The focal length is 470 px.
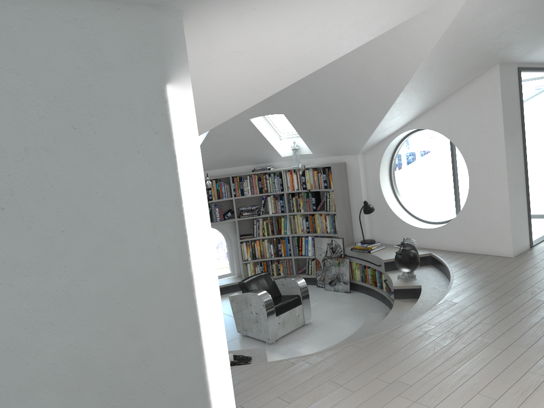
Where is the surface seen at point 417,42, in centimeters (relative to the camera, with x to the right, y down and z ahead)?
(140, -141, 451)

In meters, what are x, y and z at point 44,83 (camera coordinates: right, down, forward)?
(-1.04, -0.49, 2.15)

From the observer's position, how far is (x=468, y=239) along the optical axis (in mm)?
6453

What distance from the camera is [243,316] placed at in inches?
245

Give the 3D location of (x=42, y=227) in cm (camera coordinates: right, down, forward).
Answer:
(-105, 17, 215)

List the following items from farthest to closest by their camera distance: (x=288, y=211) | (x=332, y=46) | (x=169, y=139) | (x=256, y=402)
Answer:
(x=288, y=211) > (x=332, y=46) > (x=256, y=402) > (x=169, y=139)

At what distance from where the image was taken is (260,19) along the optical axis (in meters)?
2.98

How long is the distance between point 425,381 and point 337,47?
2599 mm

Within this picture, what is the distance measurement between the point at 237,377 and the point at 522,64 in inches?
211

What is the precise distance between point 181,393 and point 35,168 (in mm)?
1426

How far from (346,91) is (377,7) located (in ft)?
7.88

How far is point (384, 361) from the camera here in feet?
12.3

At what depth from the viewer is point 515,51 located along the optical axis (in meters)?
5.58

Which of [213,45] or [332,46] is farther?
[332,46]

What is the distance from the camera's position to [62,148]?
220 cm

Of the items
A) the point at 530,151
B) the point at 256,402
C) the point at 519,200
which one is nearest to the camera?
the point at 256,402

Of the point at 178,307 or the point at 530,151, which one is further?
the point at 530,151

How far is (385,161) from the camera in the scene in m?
7.46

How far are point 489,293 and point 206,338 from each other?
345 cm

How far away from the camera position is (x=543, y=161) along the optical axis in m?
26.8

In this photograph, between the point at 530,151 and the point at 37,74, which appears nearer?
the point at 37,74

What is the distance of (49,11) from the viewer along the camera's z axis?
2.17 m

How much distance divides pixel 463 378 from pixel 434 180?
23765 mm
